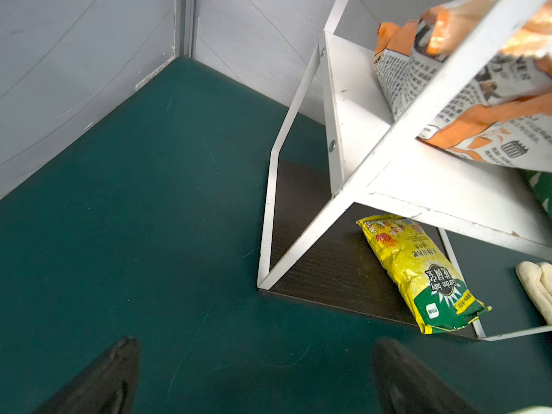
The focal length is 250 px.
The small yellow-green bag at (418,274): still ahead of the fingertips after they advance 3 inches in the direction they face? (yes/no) Yes.
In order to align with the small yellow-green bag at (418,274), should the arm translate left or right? Right.
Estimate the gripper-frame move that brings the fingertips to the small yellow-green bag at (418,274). 7.3 inches to the right; 3.8 inches down; 6.3 inches forward.
